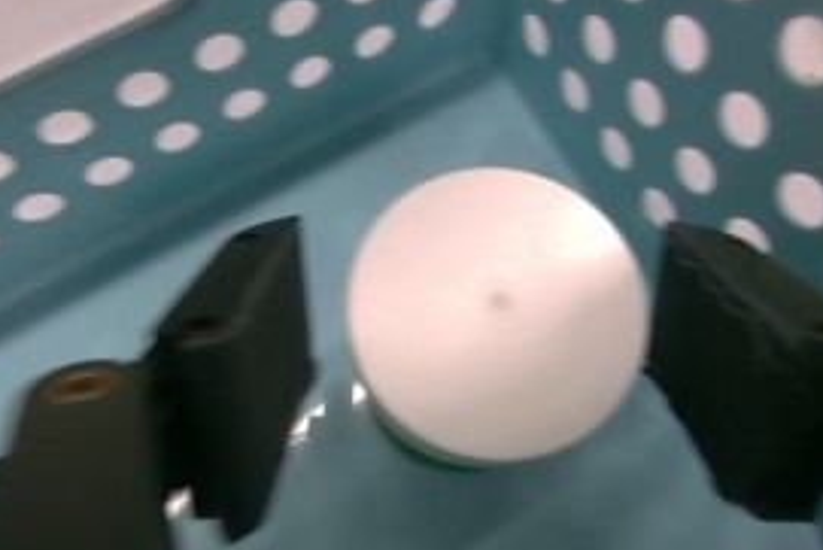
Width across the single round white-lidded jar, please. Use centimeters. 4.0
